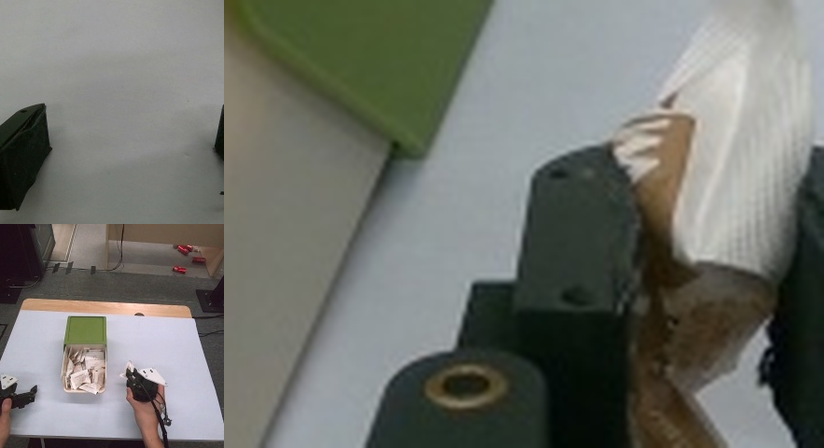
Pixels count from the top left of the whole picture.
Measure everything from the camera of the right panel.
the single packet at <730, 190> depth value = 93 mm
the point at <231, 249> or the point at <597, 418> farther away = the point at <231, 249>
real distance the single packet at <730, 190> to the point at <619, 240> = 14 mm
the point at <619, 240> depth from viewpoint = 85 mm
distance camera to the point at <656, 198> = 96 mm
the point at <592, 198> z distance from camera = 93 mm
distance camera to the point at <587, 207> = 91 mm
